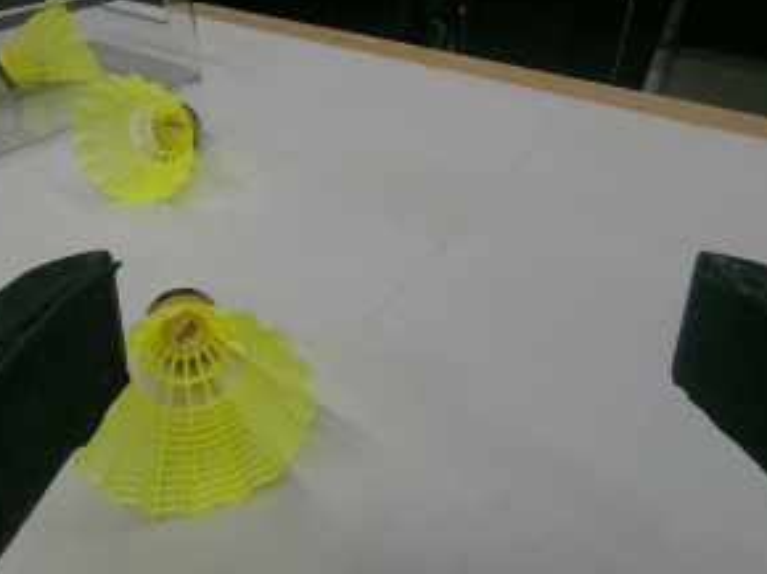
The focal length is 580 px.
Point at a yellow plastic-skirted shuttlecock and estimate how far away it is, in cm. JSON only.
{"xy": [130, 123], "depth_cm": 29.6}
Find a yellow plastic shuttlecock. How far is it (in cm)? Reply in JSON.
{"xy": [197, 437], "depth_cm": 17.7}
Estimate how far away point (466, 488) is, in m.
0.172
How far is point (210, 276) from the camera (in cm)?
25.0
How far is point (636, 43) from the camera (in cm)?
144.5
